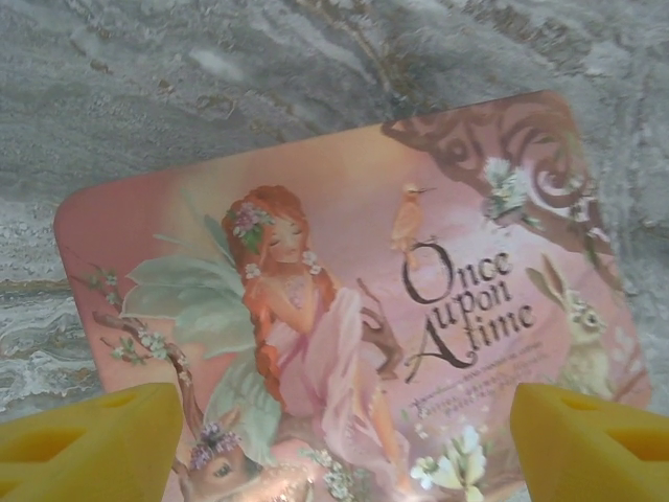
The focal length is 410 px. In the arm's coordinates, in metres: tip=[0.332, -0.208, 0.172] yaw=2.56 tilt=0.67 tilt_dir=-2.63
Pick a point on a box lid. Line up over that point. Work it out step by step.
Box lid: at (345, 314)
Going straight down, the gripper lands at: (278, 363)
Gap right in the image ≈ 0.027 m
Gap up in the image ≈ 0.019 m
Image right, in the arm's axes = (cos(yaw), sin(yaw)) = (cos(2.56), sin(2.56)) = (-0.836, 0.549)
Image up, in the arm's axes = (-sin(yaw), cos(yaw)) = (-0.549, -0.836)
Move = gap right · image right + gap up · image up = 0.027 · (-0.836, 0.549) + 0.019 · (-0.549, -0.836) = (-0.033, -0.001) m
New position = tip + move = (0.332, -0.208) + (-0.033, -0.001) = (0.299, -0.209) m
Length of the move = √((-0.033)² + (-0.001)²) = 0.033 m
Lined up already (within 0.02 m)? 0.033 ≥ 0.02, so no
